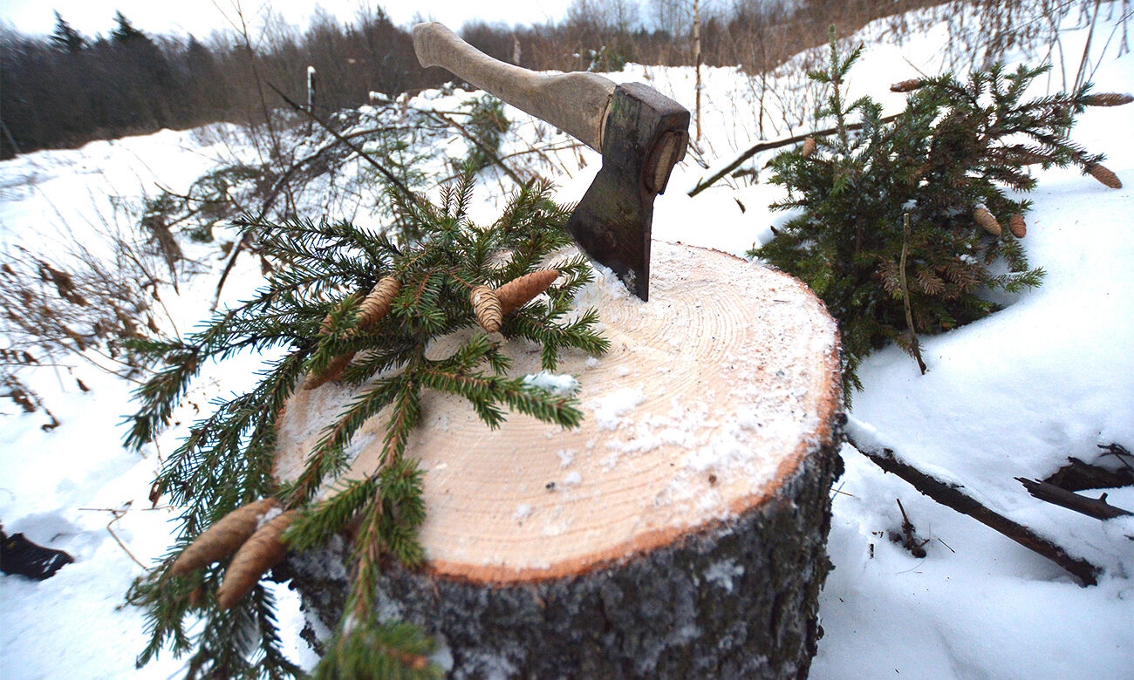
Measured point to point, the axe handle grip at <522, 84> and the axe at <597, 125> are 141 mm apart.
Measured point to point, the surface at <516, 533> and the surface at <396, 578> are 83 mm apart.
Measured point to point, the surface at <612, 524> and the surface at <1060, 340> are 691 mm apart.
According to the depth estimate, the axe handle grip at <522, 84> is 688 mm from the camera.
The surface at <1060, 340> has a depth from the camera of 742 mm.
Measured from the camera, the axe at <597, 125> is 605 mm away.
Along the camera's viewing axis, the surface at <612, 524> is 395 mm out.
